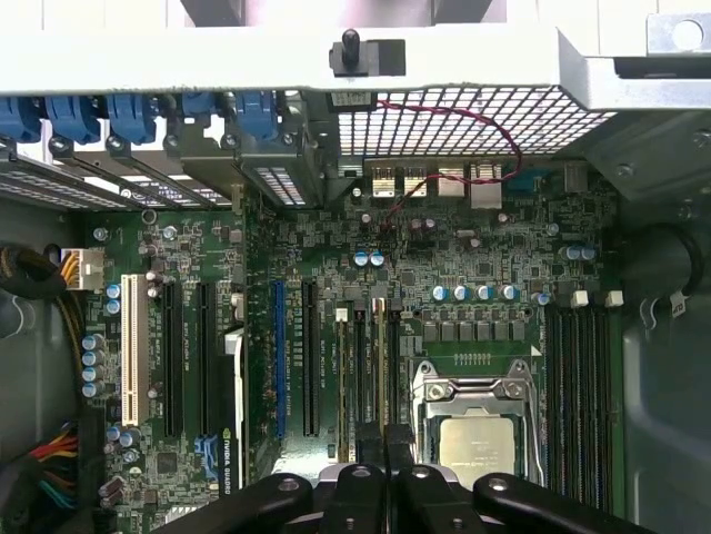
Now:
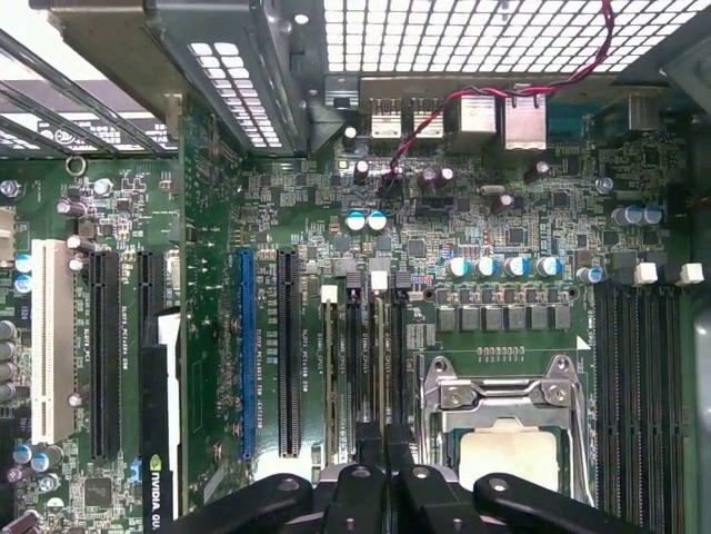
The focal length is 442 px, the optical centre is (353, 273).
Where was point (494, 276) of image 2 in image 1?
[467, 300]
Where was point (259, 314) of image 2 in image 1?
[288, 329]
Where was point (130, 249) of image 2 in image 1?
[190, 280]
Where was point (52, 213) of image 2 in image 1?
[132, 252]
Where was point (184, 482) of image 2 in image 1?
[247, 446]
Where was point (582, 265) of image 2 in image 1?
[535, 290]
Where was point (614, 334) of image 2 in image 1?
[560, 344]
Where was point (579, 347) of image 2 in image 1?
[533, 354]
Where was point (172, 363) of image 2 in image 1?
[238, 367]
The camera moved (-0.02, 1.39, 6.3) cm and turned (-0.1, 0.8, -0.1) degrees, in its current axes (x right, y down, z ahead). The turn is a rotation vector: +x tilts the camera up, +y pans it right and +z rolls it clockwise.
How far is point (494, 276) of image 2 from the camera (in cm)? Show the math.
Same point in image 1: (467, 300)
Lens distortion: small
Without the rotation = (467, 300) rotated by (0.1, -0.8, 0.1) degrees = (460, 299)
Disparity in x = 460 − 494 = -34 px
Pixels from centre = 460 − 353 = 107 px
Depth = (focal length × move right − pixels from centre × move ahead) ÷ disparity = (442 × (-0.02) − 107 × 6.3) ÷ (-34) = (-8.84 − 674.1) ÷ (-34) = -682.94 ÷ (-34) = 20.1 cm
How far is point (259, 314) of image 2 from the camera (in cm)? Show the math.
Same point in image 1: (288, 329)
Lens distortion: small
Without the rotation = (288, 329) rotated by (0.1, -0.8, 0.1) degrees = (282, 328)
Disparity in x = 282 − 259 = 23 px
Pixels from centre = 282 − 353 = -71 px
Depth = (focal length × move right − pixels from centre × move ahead) ÷ disparity = (442 × (-0.02) − (-71) × 6.3) ÷ 23 = (-8.84 − (-447.3)) ÷ 23 = 438.46 ÷ 23 = 19.1 cm
